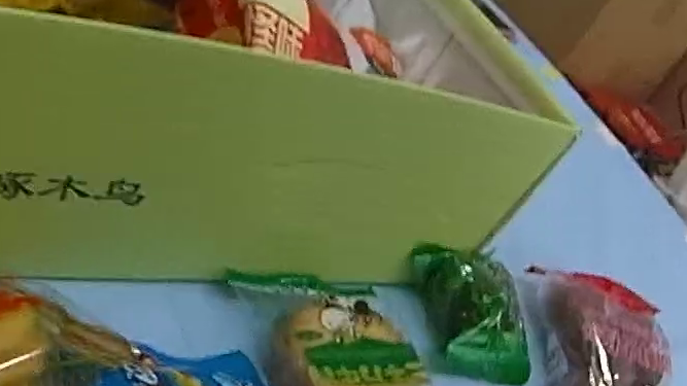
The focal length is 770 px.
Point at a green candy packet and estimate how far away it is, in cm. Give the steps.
Position in the image: (475, 313)
Edge pixels: (455, 250), (486, 381)
Span in pixels = √((486 − 455)² + (381 − 250)²) = 135 px
Physical span ≈ 5.2 cm
Distance from the camera = focal length × physical span ÷ span in pixels = 770 × 5.2 ÷ 135 = 29.7 cm
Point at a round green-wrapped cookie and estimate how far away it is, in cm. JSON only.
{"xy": [346, 370], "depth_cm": 23.5}
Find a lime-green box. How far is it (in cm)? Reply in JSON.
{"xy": [130, 133], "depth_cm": 19.8}
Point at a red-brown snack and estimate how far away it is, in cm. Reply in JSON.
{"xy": [609, 359], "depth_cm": 30.2}
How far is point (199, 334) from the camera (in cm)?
24.6
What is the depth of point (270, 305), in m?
0.269
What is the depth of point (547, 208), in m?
0.428
